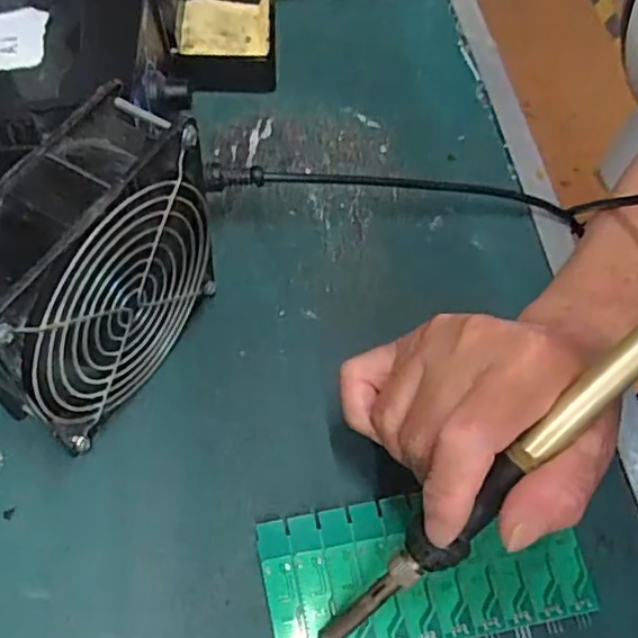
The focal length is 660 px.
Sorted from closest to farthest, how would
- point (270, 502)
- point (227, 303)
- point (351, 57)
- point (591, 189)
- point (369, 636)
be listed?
point (369, 636) < point (270, 502) < point (227, 303) < point (351, 57) < point (591, 189)

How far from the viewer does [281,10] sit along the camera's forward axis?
48.1cm

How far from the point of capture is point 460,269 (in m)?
0.377

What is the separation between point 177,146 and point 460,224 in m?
0.193

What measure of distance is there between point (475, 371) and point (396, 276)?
141mm

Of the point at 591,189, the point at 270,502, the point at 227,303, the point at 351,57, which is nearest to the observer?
the point at 270,502

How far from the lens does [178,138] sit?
0.256 meters

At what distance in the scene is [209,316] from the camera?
346 mm

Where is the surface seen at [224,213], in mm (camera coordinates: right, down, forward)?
(-56, -60, 383)

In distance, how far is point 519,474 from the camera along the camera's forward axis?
0.762 ft

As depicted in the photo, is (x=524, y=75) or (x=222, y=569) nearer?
(x=222, y=569)

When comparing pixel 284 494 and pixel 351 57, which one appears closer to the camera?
pixel 284 494

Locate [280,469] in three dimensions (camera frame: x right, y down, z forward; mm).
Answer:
(-19, 73, 308)

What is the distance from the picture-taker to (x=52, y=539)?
0.929 ft

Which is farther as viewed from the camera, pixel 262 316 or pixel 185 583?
pixel 262 316

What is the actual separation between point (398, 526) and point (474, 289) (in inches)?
5.64

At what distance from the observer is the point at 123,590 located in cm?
27.3

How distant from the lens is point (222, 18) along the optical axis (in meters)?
0.444

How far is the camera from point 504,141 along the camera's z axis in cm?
43.3

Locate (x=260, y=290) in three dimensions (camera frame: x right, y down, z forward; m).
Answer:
(-0.033, -0.014, 0.361)

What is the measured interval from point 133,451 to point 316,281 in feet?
0.447

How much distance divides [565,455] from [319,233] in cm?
20.0

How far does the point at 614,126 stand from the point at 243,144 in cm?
148.9
